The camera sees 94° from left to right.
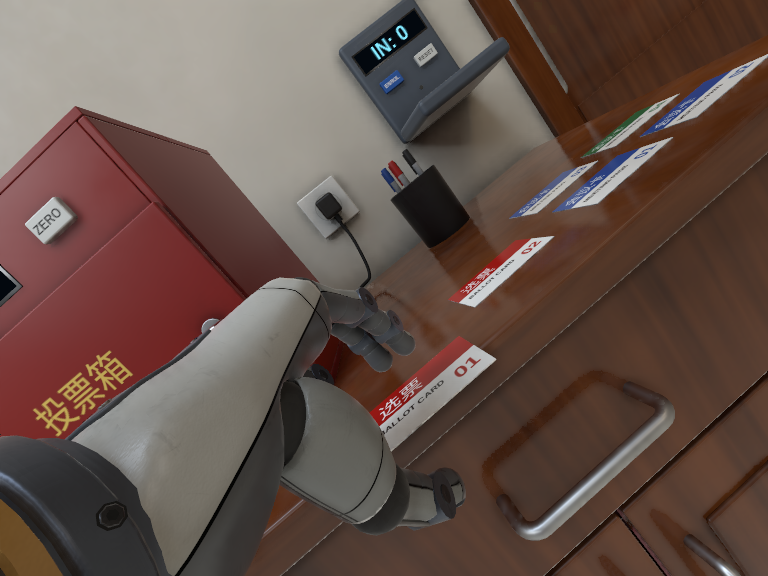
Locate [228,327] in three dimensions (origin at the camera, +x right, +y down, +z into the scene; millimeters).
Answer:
(-45, 11, 104)

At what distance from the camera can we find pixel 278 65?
633 mm

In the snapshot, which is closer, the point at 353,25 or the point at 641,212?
the point at 641,212

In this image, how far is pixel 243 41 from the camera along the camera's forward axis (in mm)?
620

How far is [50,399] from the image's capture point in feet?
1.035

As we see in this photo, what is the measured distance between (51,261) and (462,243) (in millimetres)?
416

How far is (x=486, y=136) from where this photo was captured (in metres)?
0.706

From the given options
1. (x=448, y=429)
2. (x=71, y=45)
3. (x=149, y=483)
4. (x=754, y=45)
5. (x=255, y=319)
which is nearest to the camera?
(x=149, y=483)

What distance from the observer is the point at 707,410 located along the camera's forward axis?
0.269m

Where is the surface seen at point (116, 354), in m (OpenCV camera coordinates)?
(-0.231, 0.057, 0.308)

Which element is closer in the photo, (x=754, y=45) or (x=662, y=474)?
(x=662, y=474)

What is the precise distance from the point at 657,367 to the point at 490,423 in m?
0.131

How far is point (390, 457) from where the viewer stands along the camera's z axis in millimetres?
111

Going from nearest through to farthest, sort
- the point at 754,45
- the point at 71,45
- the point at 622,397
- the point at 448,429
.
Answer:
the point at 448,429 → the point at 622,397 → the point at 754,45 → the point at 71,45

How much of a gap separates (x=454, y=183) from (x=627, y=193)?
0.470 meters

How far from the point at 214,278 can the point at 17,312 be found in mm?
179

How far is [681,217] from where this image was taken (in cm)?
23.1

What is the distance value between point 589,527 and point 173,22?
2.851ft

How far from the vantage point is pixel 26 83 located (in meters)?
0.577

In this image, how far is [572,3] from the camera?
0.844m

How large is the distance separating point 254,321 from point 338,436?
41 millimetres

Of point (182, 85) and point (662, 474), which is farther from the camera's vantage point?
point (182, 85)

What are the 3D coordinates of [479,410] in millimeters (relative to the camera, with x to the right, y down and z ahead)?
(64, 82, 239)
